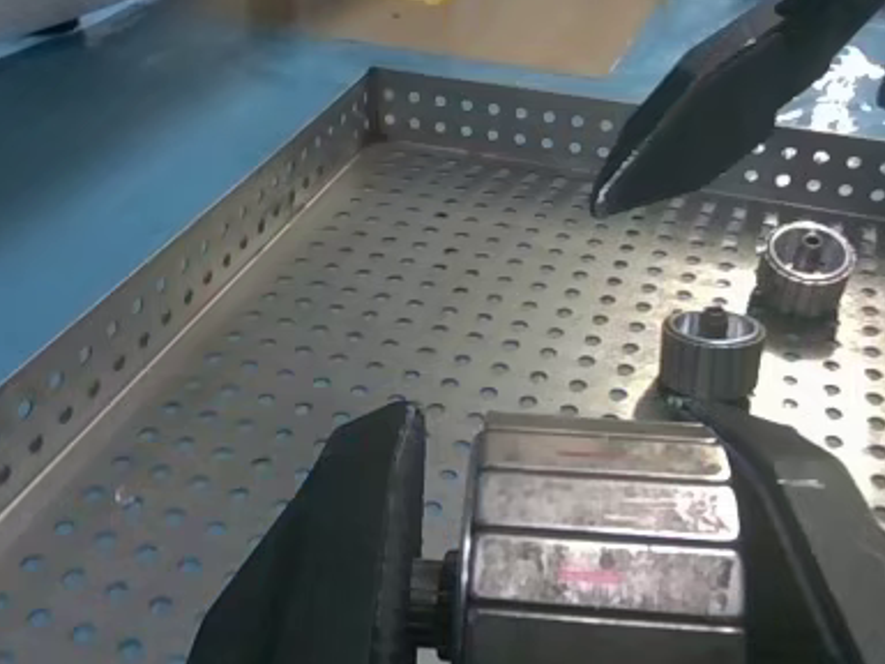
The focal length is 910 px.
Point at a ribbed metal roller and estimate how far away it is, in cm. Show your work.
Location: (600, 549)
Edges: (455, 620), (743, 636)
Size in the image = √((743 - 455)² + (636 - 620)²) = 288 px
True size ≈ 2.4 cm
Depth = focal length × true size / size in the image = 910 × 2.4 / 288 = 7.6 cm
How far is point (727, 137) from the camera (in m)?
0.173
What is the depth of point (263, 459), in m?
0.300
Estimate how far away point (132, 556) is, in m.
0.266
